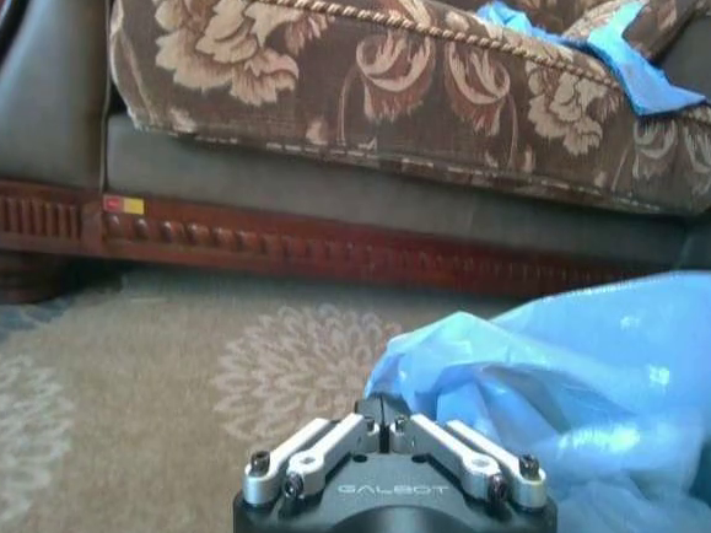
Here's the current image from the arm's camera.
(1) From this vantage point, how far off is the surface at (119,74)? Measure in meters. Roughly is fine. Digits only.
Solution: 0.54
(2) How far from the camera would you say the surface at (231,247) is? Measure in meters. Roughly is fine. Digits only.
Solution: 0.69
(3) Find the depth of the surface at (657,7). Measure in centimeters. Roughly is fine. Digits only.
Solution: 108
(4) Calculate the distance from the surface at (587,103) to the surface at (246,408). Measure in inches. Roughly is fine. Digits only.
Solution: 29
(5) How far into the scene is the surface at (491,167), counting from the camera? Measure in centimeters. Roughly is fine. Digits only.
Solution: 71
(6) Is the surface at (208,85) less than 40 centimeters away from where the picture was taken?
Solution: no
